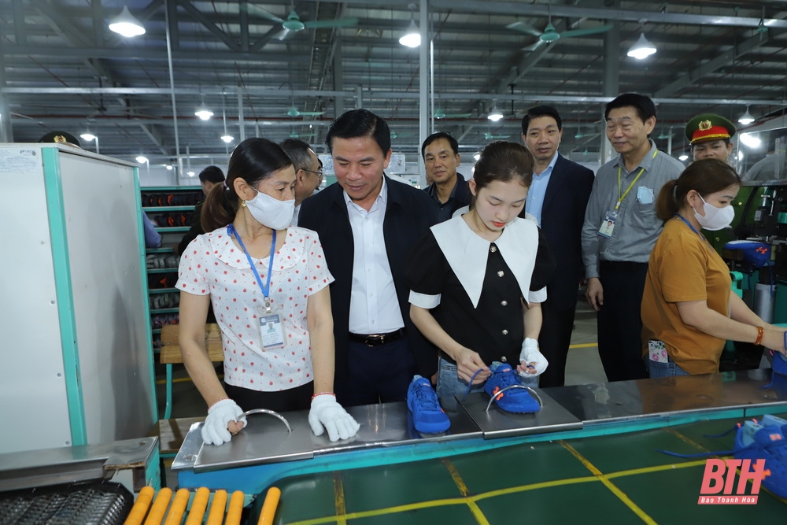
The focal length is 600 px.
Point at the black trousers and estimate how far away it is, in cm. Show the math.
Pixel: (622, 320)
Edges: (622, 262), (622, 380)
Span in the image = 380 − 262 = 118 px
Actual span ≈ 44.0 cm
Depth = focal length × actual span / span in the image = 600 × 44.0 / 118 = 223.7 cm
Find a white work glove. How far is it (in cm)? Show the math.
Pixel: (331, 418)
Edges: (312, 403), (353, 435)
Span in the image = √((353 − 312)² + (435 − 403)²) = 52 px
Actual span ≈ 10.7 cm
Depth = focal length × actual span / span in the image = 600 × 10.7 / 52 = 123.5 cm
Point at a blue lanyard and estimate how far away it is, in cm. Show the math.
Pixel: (252, 263)
Edges: (230, 223), (270, 308)
Span in the image = √((270 − 230)² + (308 − 223)²) = 94 px
Actual span ≈ 22.9 cm
Depth = focal length × actual span / span in the image = 600 × 22.9 / 94 = 146.2 cm
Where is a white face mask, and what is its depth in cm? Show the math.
Pixel: (271, 210)
Edges: (245, 201), (292, 218)
Span in the image = √((292 − 245)² + (218 − 201)²) = 50 px
Actual span ≈ 11.9 cm
Depth = focal length × actual span / span in the image = 600 × 11.9 / 50 = 142.8 cm
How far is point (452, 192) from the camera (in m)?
2.813
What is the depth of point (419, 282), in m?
1.512
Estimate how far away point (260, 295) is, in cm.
142.8
